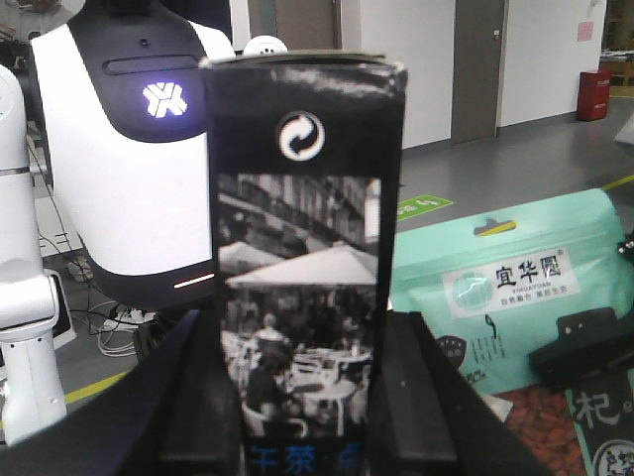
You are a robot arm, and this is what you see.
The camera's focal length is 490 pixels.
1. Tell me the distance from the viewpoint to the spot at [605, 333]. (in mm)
It's 290 millimeters away.
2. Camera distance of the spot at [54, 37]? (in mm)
647 millimeters.
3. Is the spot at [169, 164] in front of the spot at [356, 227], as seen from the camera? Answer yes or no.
No.
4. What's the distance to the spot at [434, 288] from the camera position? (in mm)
Maybe 332 millimeters.
